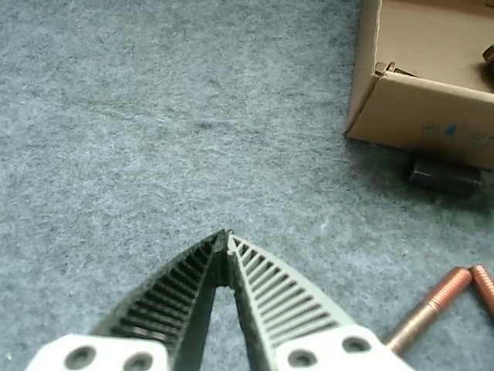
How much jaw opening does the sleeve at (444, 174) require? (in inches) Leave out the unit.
0.6
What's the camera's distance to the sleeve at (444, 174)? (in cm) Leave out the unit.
18.1
